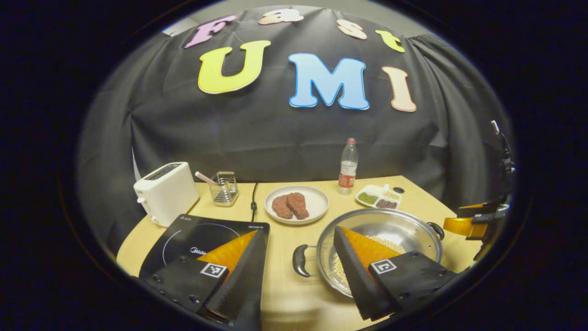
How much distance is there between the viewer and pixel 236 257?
90 mm

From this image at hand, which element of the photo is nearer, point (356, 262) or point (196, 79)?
point (356, 262)

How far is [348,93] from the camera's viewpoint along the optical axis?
544 mm

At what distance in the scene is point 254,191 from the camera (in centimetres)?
57.8

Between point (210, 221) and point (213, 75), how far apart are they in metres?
0.66

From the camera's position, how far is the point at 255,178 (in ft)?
2.22

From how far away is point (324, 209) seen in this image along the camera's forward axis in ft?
1.43

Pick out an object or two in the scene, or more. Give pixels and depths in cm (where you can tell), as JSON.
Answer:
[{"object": "table", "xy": [285, 294]}, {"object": "bottle", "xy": [347, 166], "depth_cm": 51.4}, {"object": "pot", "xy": [392, 228], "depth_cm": 29.8}, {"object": "cooktop", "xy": [206, 236], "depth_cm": 26.5}]

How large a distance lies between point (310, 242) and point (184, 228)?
13.32 inches

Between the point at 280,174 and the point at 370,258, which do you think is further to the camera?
the point at 280,174

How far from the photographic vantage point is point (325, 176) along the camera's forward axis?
27.38 inches

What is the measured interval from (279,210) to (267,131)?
0.37m

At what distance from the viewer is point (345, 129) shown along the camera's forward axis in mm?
611

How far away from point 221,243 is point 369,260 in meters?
0.29

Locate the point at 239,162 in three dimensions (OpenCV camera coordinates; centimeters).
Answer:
(-24.9, -3.3, 63.7)

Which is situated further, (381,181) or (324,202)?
(381,181)

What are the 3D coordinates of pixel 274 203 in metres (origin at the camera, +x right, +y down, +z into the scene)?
(-0.065, 0.135, 0.491)

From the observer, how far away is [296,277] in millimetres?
230
